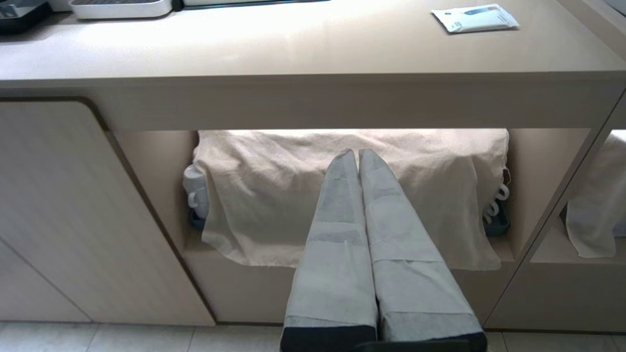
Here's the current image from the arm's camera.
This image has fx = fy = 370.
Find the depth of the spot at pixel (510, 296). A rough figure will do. 969 mm, roughly.
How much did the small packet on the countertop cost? I can't tell its price from the picture.
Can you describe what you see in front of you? My two pale gripper fingers point toward an open shelf with cream cloth draped over something inside, beneath a light countertop with a small white packet on it.
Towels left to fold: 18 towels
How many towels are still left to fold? There are 18 towels left to fold.
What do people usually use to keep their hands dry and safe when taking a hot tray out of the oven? Oven mitts
